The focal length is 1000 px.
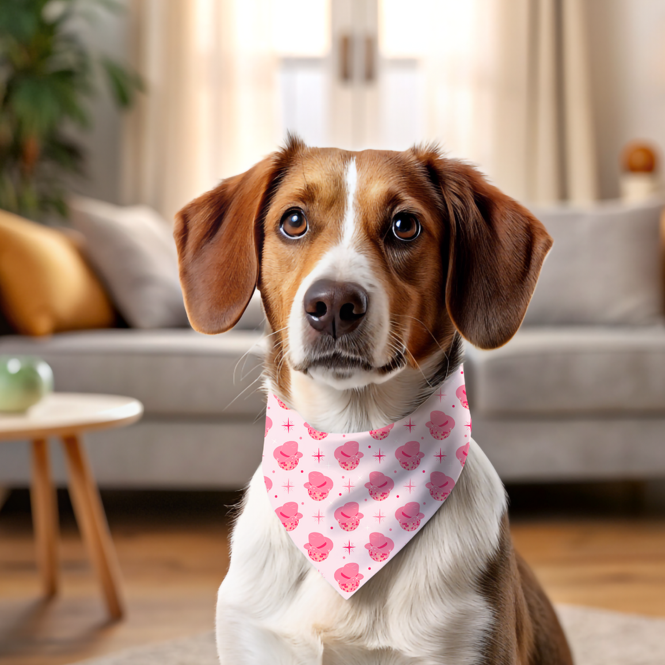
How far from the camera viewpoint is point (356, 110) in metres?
5.00

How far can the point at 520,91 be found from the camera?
4.92 m

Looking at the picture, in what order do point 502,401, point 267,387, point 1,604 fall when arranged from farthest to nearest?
point 502,401, point 1,604, point 267,387

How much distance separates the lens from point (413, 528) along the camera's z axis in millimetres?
1001

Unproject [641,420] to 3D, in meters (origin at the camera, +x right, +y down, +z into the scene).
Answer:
(0.93, 0.26, 2.97)

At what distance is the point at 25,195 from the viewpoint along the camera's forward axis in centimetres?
438

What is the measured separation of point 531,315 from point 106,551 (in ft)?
5.84

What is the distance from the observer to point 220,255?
110 cm

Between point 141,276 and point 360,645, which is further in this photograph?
point 141,276

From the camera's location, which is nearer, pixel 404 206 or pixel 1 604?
pixel 404 206

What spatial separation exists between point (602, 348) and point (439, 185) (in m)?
1.96

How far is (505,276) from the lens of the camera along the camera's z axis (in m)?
1.07

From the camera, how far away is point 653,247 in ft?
11.2

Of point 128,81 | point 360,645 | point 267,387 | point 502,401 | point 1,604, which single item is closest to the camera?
point 360,645

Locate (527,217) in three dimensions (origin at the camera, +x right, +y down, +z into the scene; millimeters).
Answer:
(212, -125, 1079)

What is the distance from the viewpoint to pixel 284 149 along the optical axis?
114 centimetres

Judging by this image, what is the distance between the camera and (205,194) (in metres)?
1.14

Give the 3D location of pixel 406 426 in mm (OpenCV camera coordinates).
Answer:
(78, 99, 1055)

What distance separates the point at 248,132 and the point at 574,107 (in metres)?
1.61

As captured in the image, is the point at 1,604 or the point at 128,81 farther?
the point at 128,81

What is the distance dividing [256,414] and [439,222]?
183 cm

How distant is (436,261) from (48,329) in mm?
2211

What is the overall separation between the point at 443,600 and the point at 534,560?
6.00 ft
